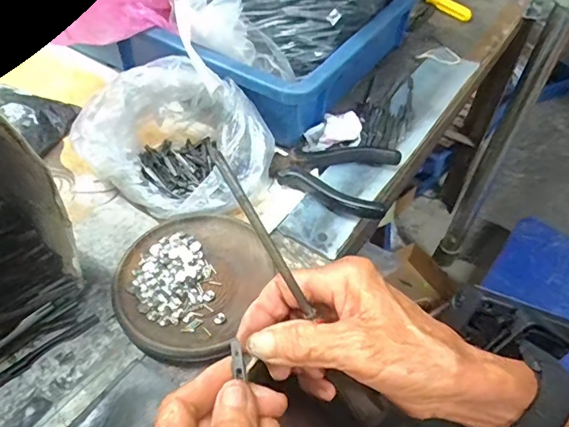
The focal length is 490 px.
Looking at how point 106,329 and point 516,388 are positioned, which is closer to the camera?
point 516,388

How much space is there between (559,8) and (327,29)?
1.289 feet

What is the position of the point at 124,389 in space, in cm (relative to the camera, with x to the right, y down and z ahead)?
(-9.4, 10.3, 28.8)

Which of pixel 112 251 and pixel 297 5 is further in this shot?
pixel 297 5

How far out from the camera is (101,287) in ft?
1.130

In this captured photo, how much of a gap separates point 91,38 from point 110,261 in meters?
0.195

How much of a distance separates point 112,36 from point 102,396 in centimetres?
29.5

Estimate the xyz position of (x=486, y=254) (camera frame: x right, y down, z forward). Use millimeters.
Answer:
(494, 100, 1196)

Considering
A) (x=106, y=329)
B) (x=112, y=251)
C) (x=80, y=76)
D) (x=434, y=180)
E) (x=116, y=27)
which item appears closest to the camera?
(x=106, y=329)

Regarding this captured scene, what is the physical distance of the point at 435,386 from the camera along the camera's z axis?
0.223 meters

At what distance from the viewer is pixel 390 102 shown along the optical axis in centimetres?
49.3

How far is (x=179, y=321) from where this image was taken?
325 millimetres

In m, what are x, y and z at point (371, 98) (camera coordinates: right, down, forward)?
(0.089, -0.119, 0.505)

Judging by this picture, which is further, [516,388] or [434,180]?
[434,180]

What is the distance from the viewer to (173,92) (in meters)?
0.387

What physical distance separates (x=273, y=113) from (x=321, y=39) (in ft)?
0.290

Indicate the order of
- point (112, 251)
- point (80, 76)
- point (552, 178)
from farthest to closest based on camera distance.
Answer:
point (552, 178), point (80, 76), point (112, 251)

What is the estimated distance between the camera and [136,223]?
389 millimetres

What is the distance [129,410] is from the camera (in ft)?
0.916

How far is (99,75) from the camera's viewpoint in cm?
51.7

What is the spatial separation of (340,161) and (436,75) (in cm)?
18.2

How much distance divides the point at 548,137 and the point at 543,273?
683 mm

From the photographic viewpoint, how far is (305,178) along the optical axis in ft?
1.319
